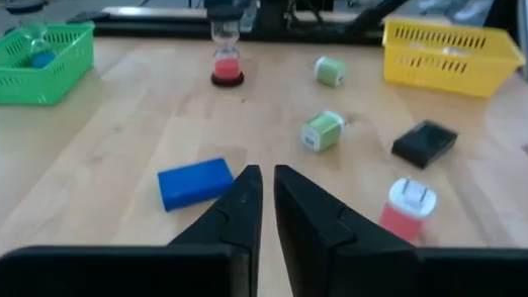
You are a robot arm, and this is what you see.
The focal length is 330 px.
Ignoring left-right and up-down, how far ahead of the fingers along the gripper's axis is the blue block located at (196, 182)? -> 0.146 m from the fingertips.
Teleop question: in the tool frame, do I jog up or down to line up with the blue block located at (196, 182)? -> You'd move down.
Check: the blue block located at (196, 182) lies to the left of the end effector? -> Yes
